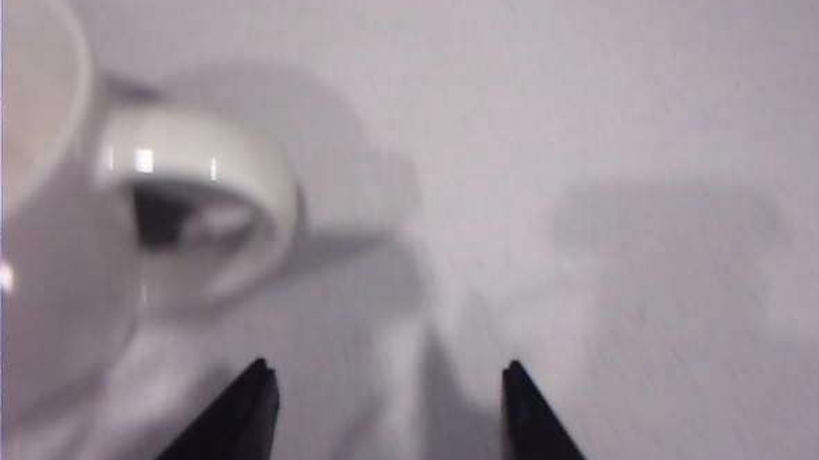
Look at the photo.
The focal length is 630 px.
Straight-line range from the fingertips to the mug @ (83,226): 7 cm.
